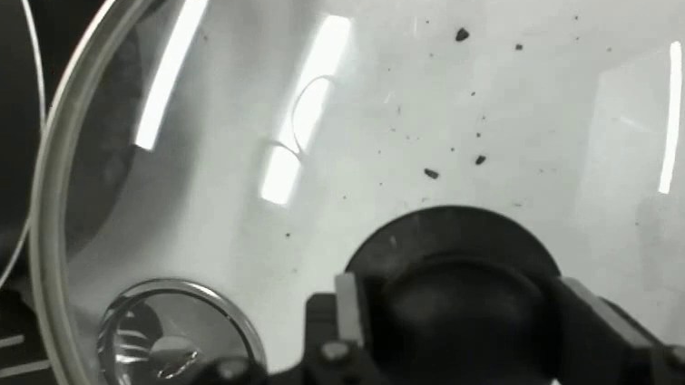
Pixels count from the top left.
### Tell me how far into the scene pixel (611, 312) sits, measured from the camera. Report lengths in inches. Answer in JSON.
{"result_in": 5.7}

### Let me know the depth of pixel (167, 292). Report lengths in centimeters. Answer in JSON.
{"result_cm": 36.4}

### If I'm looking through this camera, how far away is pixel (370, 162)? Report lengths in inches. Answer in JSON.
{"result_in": 12.9}

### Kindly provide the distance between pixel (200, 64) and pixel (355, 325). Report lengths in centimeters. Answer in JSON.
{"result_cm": 22.9}

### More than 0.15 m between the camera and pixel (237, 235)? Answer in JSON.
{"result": true}

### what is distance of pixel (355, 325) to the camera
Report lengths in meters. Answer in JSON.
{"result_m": 0.135}

